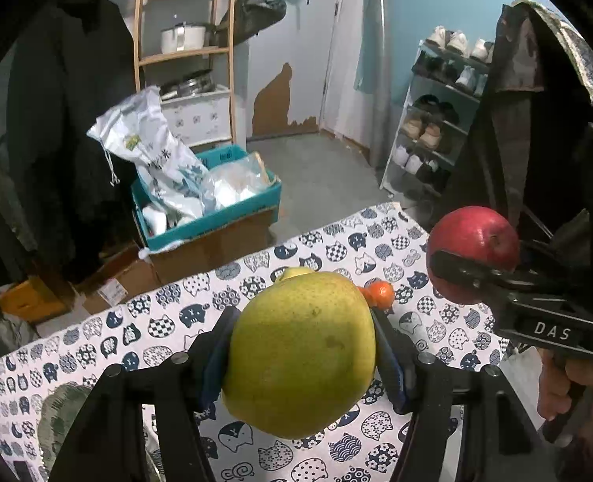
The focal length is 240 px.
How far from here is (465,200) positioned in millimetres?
732

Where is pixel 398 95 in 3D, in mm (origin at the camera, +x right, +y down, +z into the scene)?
(621, -897, 1195)

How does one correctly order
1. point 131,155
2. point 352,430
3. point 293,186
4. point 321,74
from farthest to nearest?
point 321,74, point 293,186, point 131,155, point 352,430

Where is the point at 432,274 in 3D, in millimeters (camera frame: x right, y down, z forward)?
(92, 22, 145)

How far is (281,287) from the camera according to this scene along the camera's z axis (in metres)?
0.096

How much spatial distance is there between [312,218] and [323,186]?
28.9 centimetres

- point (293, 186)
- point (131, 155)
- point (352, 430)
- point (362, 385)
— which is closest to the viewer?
point (362, 385)

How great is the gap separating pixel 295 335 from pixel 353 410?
268 millimetres

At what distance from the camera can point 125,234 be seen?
69.1 centimetres

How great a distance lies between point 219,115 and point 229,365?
75.0 centimetres

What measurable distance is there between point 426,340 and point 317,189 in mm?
1035

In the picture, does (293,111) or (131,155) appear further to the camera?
(293,111)

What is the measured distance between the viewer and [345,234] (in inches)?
17.42

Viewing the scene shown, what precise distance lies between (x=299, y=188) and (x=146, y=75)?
0.933 metres

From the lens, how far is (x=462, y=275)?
0.115 m

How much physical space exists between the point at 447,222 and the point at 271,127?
1.758 meters

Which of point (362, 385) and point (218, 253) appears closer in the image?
point (362, 385)

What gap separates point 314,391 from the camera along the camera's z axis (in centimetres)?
6.8

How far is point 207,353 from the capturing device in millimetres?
78

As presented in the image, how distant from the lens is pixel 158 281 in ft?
2.213

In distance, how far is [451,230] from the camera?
5.32 inches

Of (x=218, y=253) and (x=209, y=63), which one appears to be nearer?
(x=218, y=253)

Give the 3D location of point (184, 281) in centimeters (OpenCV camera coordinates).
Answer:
(-17.1, 6.1, 33.9)
